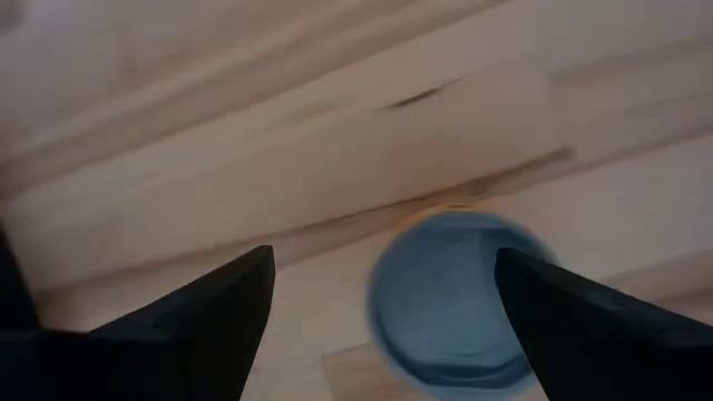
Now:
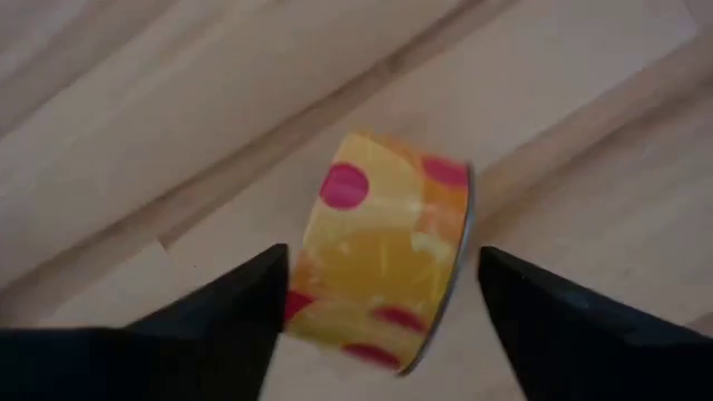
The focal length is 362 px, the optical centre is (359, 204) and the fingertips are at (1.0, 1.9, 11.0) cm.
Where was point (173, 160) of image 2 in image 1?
[264, 216]
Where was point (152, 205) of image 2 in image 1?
[234, 246]
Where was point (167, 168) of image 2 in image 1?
[257, 221]
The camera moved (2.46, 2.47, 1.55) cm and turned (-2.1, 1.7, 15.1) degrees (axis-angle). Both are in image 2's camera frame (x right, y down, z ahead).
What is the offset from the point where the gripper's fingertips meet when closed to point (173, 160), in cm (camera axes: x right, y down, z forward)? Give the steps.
Same point in image 1: (264, 216)
Lens distortion: small
With the camera's turn undone = (264, 216) rotated by (2.1, -1.7, -15.1) degrees = (257, 229)
Disparity in x = 257 - 173 = 84 px
Pixels from centre = 257 - 359 = -102 px
Depth = (focal length * move right - pixels from centre * move ahead) / disparity = (362 * 2.46 - (-102) * 1.55) / 84 = (890.52 - (-158.1)) / 84 = 1048.62 / 84 = 12.5 cm
Right of the camera = (x - centre x) * depth / focal length = (173 - 359) * 12.5 / 362 = -6.4 cm
Down from the camera = (y - centre y) * depth / focal length = (160 - 204) * 12.5 / 362 = -1.5 cm
From the fingertips = (right, down, depth) - fingertips = (-6.4, -1.5, 12.5) - (1.0, 1.9, 11.0) = (-7.4, -3.4, 1.5) cm
Between the fingers? no
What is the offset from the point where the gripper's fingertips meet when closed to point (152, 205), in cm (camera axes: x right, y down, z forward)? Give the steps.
Same point in image 1: (234, 246)
Lens distortion: small
With the camera's turn undone = (234, 246) rotated by (2.1, -1.7, -15.1) degrees = (236, 266)
Disparity in x = 236 - 152 = 84 px
Pixels from centre = 236 - 359 = -123 px
Depth = (focal length * move right - pixels from centre * move ahead) / disparity = (362 * 2.46 - (-123) * 1.55) / 84 = (890.52 - (-190.65)) / 84 = 1081.17 / 84 = 12.9 cm
Right of the camera = (x - centre x) * depth / focal length = (152 - 359) * 12.9 / 362 = -7.4 cm
Down from the camera = (y - centre y) * depth / focal length = (205 - 204) * 12.9 / 362 = 0.0 cm
From the fingertips = (right, down, depth) - fingertips = (-7.4, 0.0, 12.9) - (1.0, 1.9, 11.0) = (-8.4, -1.9, 1.9) cm
Between the fingers? no
